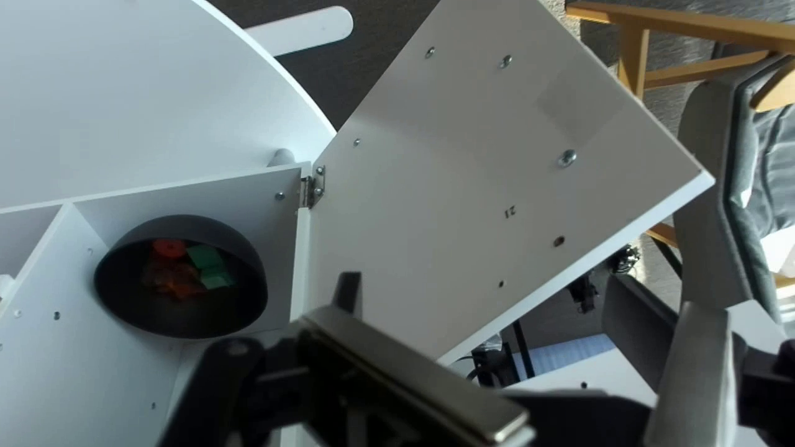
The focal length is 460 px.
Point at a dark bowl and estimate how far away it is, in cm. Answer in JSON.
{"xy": [181, 286], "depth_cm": 53.2}
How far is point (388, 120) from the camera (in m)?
0.371
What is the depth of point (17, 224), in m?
0.477
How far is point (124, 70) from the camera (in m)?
0.469
